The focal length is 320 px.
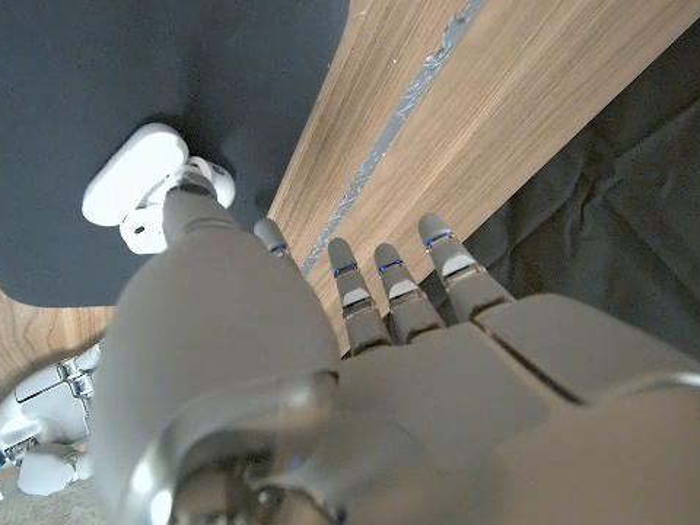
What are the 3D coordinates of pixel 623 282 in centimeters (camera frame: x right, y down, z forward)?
(30.0, 2.1, 40.4)

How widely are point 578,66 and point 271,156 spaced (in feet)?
1.070

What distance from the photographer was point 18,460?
288 mm

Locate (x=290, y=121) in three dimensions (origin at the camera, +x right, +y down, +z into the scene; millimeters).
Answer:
(-31, -66, 165)

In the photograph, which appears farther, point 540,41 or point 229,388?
point 540,41

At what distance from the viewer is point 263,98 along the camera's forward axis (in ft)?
0.489

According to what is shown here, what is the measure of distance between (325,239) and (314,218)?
4.4cm

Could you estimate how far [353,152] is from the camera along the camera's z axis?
301 millimetres

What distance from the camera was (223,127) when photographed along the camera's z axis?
15.0cm

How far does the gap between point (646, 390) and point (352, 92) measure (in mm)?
243

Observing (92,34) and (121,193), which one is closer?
(92,34)

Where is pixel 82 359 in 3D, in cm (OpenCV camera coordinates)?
(-28.9, 9.6, 31.3)

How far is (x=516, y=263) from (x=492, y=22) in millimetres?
314

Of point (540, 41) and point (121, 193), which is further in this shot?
point (540, 41)

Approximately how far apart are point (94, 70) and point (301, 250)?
0.894 ft

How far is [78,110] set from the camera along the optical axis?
118 mm

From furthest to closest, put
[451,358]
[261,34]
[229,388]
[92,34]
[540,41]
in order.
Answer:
1. [540,41]
2. [261,34]
3. [92,34]
4. [451,358]
5. [229,388]

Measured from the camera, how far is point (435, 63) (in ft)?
0.879

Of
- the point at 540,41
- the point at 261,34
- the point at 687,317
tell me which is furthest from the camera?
the point at 687,317

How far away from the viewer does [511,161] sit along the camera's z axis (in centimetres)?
42.1

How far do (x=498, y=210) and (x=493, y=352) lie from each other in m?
0.494

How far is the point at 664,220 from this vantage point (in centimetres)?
38.4

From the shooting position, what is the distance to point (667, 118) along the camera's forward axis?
1.274ft
